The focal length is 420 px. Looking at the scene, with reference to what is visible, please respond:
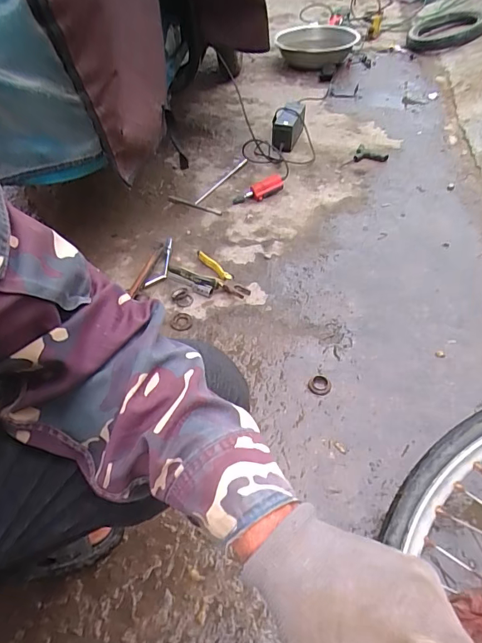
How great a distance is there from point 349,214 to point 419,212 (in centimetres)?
17.6

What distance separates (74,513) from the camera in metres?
0.377

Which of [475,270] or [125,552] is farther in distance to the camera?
[475,270]

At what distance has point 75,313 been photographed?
30.8 cm

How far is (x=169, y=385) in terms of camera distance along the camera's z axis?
304 millimetres

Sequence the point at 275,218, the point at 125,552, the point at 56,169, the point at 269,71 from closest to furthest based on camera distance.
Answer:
the point at 125,552, the point at 56,169, the point at 275,218, the point at 269,71

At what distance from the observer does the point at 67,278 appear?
301 millimetres

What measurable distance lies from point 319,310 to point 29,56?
2.141 feet

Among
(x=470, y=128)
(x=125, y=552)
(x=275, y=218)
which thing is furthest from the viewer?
(x=470, y=128)

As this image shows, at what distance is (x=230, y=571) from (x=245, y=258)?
25.90 inches

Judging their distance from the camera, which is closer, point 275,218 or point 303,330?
point 303,330

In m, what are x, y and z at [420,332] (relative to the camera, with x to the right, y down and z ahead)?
(0.361, 0.022, 0.853)

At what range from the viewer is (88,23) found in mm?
568

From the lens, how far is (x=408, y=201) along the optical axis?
1110 mm

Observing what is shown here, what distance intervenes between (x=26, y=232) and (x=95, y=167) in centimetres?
53.0

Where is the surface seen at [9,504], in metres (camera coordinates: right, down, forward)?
(-0.191, 0.150, 0.349)

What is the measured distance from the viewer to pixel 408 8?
1725mm

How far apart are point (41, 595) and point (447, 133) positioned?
4.925 feet

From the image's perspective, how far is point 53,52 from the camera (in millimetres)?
568

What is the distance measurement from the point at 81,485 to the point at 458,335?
29.42 inches

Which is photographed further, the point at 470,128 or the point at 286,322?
the point at 470,128

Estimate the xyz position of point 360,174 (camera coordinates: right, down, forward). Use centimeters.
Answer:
(33.7, -41.4, 119.8)

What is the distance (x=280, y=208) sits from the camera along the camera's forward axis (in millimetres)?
1137
